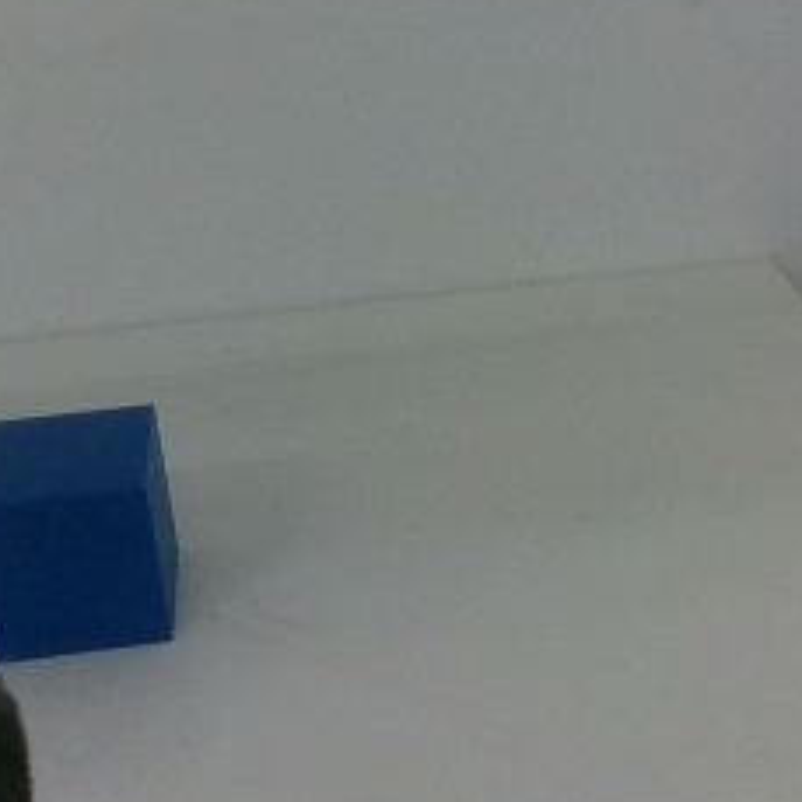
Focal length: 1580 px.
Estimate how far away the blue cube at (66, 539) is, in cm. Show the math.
Real span ≈ 6.8 cm
Edge pixels: (51, 418), (81, 651)
Span in pixels = sqrt((81 - 51)^2 + (651 - 418)^2) = 235 px
Depth = focal length * real span / span in pixels = 1580 * 6.8 / 235 = 45.7 cm
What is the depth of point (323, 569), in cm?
48.2
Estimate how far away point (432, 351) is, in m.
0.624
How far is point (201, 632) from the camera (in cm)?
45.7
